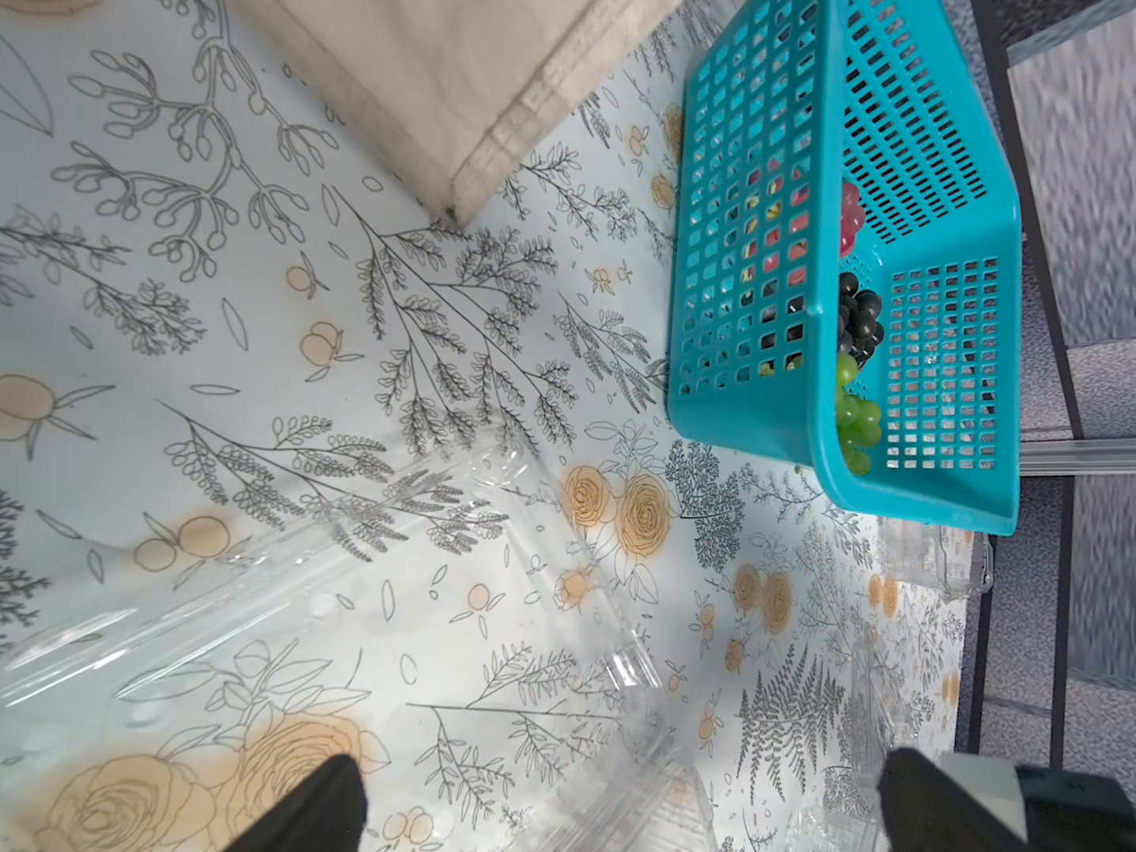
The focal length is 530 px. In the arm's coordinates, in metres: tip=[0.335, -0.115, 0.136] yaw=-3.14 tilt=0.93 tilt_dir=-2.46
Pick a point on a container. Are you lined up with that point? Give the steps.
Container: at (167, 710)
Where the gripper would land if it went straight down: (358, 650)
Gap right in the image ≈ -0.049 m
Gap up in the image ≈ -0.007 m
Image right, in the arm's axes = (cos(yaw), sin(yaw)) = (cos(-3.14), sin(-3.14)) = (-1.000, -0.002)
Image up, in the arm's axes = (-sin(yaw), cos(yaw)) = (0.002, -1.000)
Move = gap right × image right + gap up × image up = -0.049 × (-1.000, -0.002) + (-0.007) × (0.002, -1.000) = (0.049, 0.007) m
Goal = tip + move = (0.335, -0.115) + (0.049, 0.007) = (0.384, -0.108) m
Length of the move = √(0.049² + 0.007²) = 0.049 m
Lined up (within 0.02 m)? 0.049 ≥ 0.02, so no
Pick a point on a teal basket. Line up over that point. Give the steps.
Teal basket: at (831, 90)
Where the gripper would land if it went straight down: (358, 650)
Gap right in the image ≈ 0.131 m
Gap up in the image ≈ 0.196 m
Image right, in the arm's axes = (cos(yaw), sin(yaw)) = (cos(-3.14), sin(-3.14)) = (-1.000, -0.002)
Image up, in the arm's axes = (-sin(yaw), cos(yaw)) = (0.002, -1.000)
Move = gap right × image right + gap up × image up = 0.131 × (-1.000, -0.002) + 0.196 × (0.002, -1.000) = (-0.131, -0.196) m
Goal = tip + move = (0.335, -0.115) + (-0.131, -0.196) = (0.204, -0.311) m
Length of the move = √((-0.131)² + (-0.196)²) = 0.236 m
Lined up before moving (within 0.02 m)? 0.236 ≥ 0.02, so no
